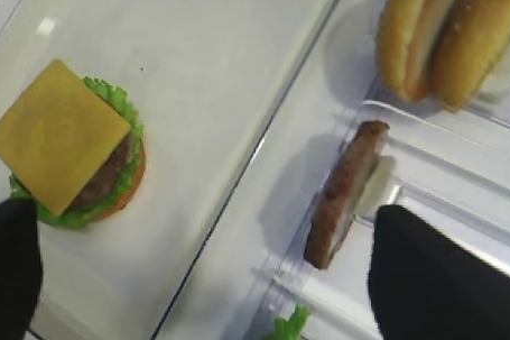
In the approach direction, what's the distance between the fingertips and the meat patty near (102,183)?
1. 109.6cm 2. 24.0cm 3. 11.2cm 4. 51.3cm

2

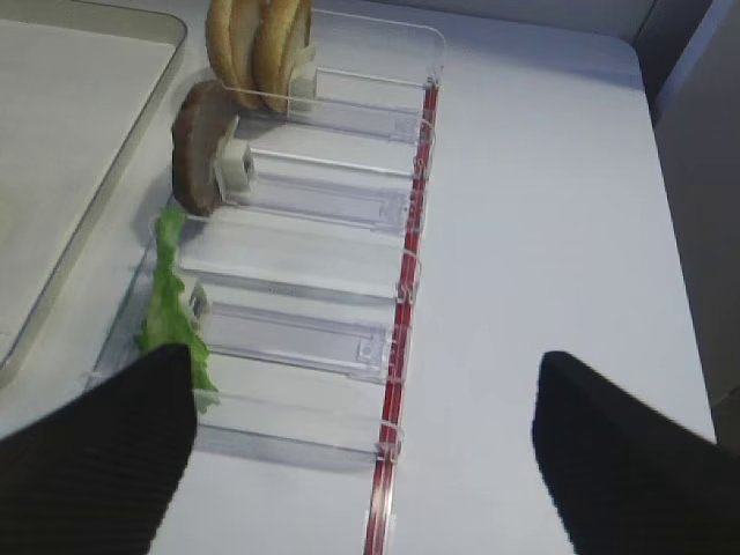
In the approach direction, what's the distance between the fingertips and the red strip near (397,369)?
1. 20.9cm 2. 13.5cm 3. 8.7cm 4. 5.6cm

1

